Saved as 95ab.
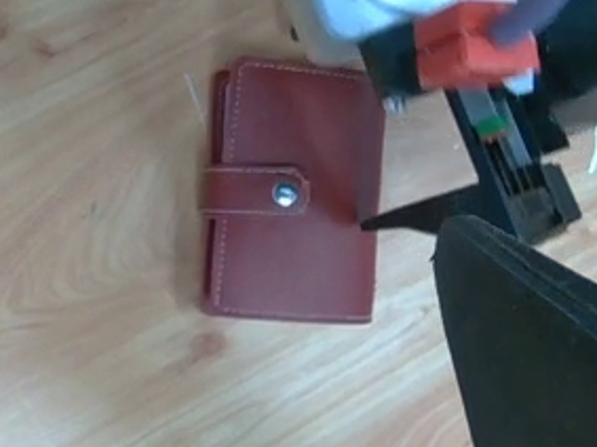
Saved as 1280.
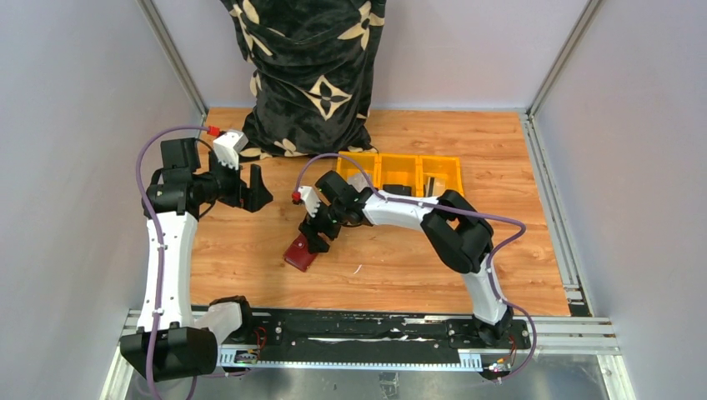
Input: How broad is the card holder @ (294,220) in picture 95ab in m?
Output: ~0.073m
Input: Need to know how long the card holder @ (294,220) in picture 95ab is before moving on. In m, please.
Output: ~0.105m
